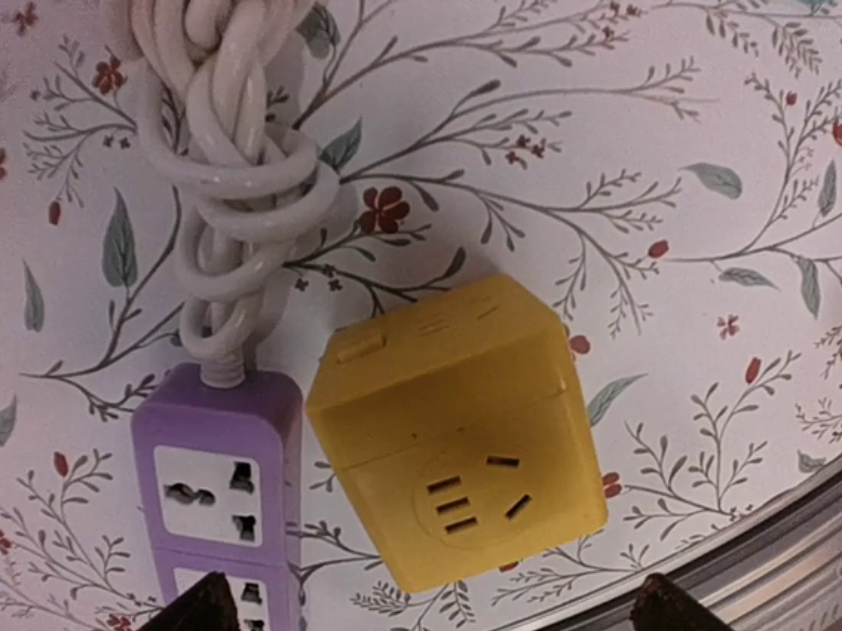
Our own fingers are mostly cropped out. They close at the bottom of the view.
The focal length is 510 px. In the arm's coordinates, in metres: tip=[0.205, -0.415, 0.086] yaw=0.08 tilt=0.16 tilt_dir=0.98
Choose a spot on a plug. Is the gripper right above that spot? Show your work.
Plug: pixel (446, 407)
Where the gripper would land: (425, 538)
Error right in the image ≈ 0.004 m
Error up in the image ≈ 0.035 m
Image right, in the arm's axes = (cos(yaw), sin(yaw)) = (cos(0.08), sin(0.08)) = (0.997, 0.080)
Image up, in the arm's axes = (-sin(yaw), cos(yaw)) = (-0.080, 0.997)
Move = error right · image right + error up · image up = 0.004 · (0.997, 0.080) + 0.035 · (-0.080, 0.997) = (0.001, 0.035) m
Goal = tip + move = (0.205, -0.415) + (0.001, 0.035) = (0.206, -0.380) m
Distance to move = √(0.001² + 0.035²) = 0.035 m
Lined up (within 0.02 m)? 0.035 ≥ 0.02, so no
